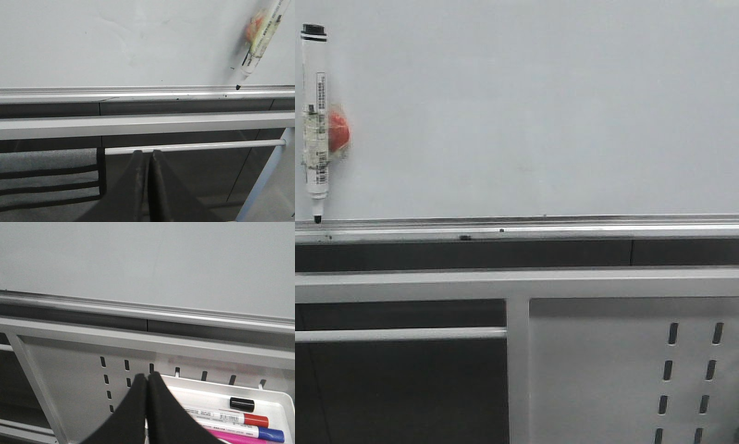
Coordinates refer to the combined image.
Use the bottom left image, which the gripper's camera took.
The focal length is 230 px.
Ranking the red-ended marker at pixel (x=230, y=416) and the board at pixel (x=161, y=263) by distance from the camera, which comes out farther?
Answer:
red-ended marker
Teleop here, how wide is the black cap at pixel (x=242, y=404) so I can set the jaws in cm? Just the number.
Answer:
1.7
